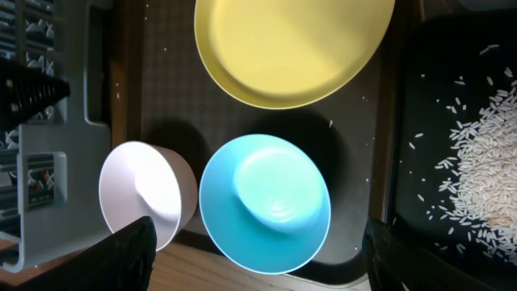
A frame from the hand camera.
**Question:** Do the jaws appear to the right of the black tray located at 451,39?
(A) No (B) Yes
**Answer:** A

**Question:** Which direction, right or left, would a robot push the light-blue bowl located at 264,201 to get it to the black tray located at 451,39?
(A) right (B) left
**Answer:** A

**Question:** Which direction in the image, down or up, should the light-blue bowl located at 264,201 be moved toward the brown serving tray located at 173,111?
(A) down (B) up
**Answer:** B

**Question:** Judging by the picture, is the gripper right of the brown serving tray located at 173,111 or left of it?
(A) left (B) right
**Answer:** B

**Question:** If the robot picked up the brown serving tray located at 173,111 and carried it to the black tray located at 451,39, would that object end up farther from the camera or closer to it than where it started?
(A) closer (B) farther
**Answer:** A

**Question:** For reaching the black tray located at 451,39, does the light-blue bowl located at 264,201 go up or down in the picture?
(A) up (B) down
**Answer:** A

